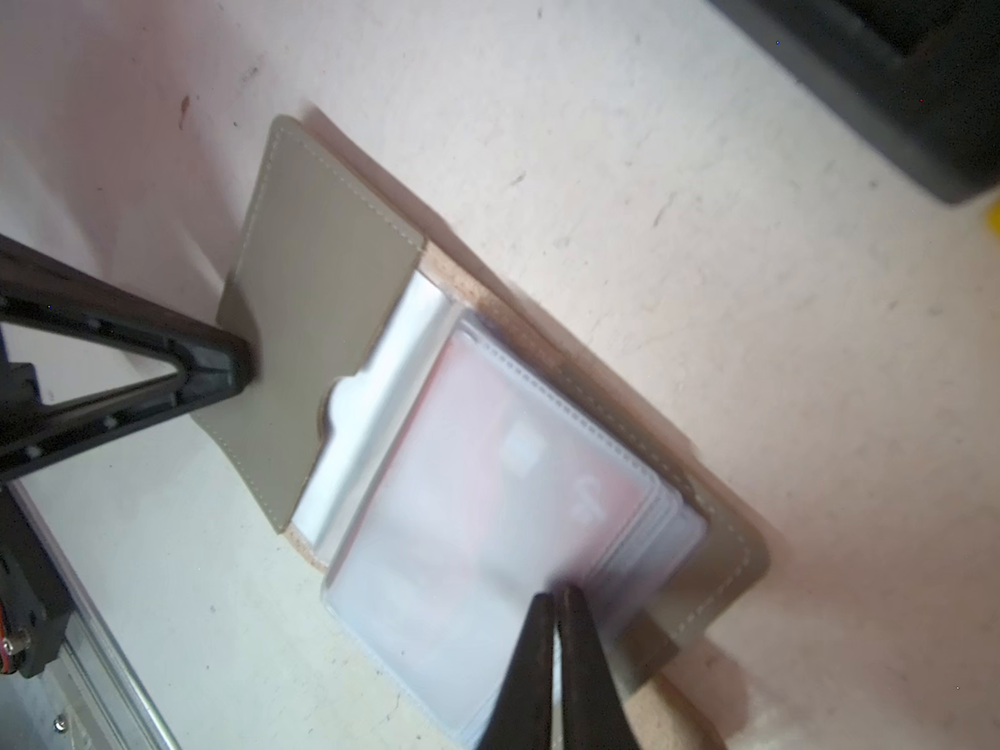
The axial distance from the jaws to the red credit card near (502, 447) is 1.4 centimeters.
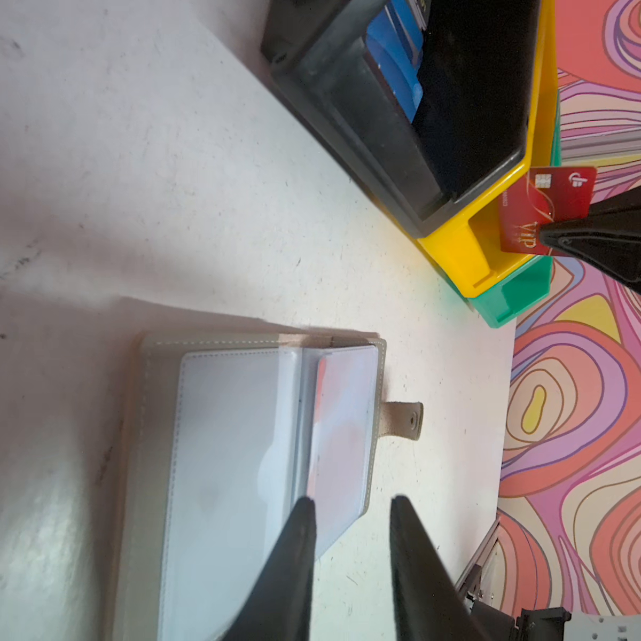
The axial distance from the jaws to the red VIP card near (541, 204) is 18.4 centimeters.
